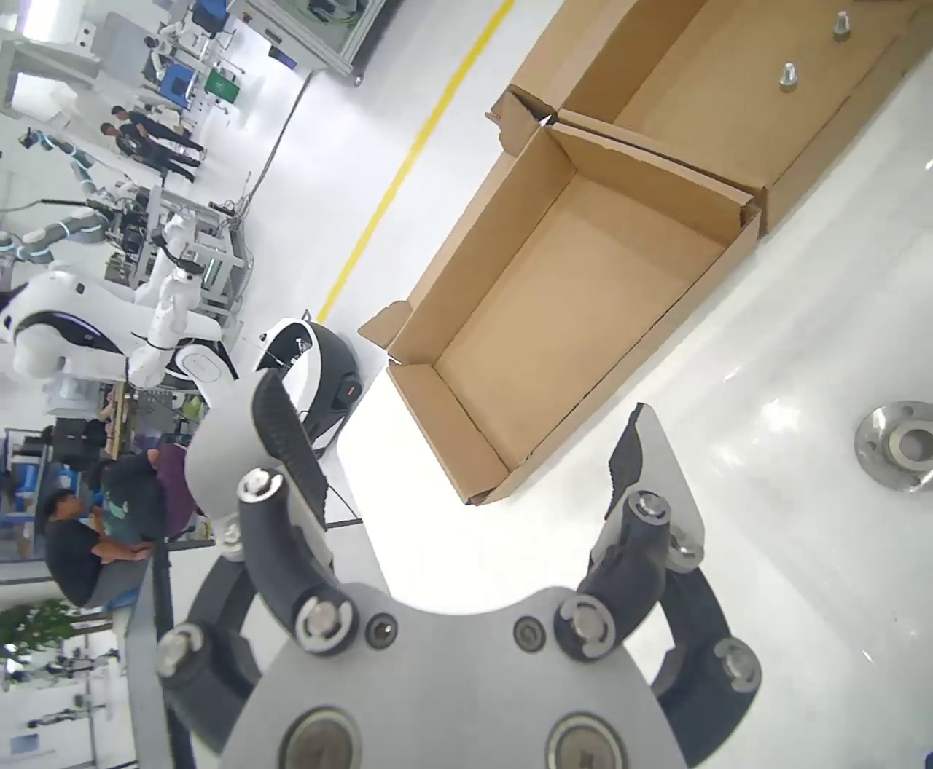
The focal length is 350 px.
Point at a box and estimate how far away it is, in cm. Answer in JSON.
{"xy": [587, 244], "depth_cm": 35.5}
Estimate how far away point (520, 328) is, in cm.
39.7
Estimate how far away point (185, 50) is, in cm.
415.6
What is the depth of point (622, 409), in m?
0.313
